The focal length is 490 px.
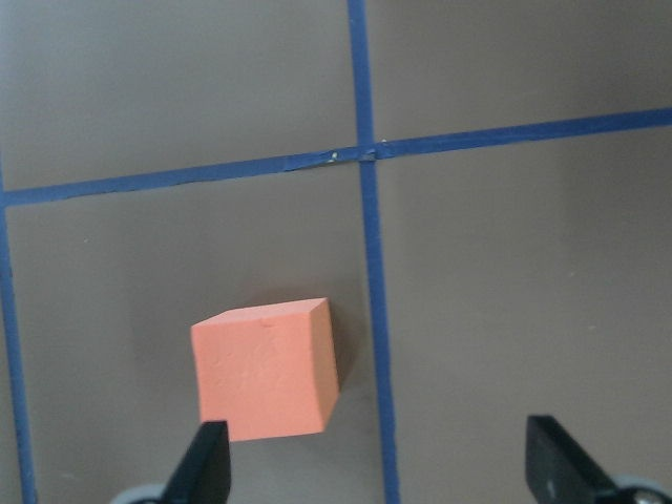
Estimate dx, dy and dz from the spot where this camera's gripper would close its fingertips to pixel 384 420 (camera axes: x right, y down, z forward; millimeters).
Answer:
(16, 42, 132)

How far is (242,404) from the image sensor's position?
0.240 metres

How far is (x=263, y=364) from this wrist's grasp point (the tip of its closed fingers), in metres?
0.092

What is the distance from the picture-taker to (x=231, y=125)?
0.981 ft

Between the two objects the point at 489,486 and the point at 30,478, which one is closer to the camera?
the point at 489,486

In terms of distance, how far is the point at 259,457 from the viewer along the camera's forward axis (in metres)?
0.303

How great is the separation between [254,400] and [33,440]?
0.186 meters

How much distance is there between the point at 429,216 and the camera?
0.287 m

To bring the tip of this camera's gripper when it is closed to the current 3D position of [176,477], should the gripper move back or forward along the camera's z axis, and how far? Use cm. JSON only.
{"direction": "back", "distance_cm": 4.7}

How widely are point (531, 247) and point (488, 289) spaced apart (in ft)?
0.112

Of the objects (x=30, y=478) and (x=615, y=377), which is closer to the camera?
(x=615, y=377)

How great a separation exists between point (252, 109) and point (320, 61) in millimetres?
50

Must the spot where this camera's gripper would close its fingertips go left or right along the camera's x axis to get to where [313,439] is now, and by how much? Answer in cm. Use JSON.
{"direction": "left", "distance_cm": 2.7}

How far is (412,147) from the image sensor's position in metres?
0.287

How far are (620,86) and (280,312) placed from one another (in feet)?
0.741

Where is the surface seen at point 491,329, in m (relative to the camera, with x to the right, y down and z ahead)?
(0.090, 0.044, 0.284)

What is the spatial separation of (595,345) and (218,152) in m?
0.250

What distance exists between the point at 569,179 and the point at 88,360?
31.5cm

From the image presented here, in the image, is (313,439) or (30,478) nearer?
(313,439)

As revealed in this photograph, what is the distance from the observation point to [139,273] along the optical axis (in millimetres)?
309

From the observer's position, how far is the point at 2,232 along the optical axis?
31.8 centimetres

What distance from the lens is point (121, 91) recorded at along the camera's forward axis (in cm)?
30.7

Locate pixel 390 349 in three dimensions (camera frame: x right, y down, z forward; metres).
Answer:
(0.032, 0.057, 0.291)

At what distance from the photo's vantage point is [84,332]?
31.4 centimetres

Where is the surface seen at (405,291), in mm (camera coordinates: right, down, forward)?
(41, 22, 290)

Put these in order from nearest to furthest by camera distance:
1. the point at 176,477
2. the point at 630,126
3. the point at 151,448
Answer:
the point at 176,477
the point at 630,126
the point at 151,448

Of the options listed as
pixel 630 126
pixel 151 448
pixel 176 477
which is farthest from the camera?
pixel 151 448
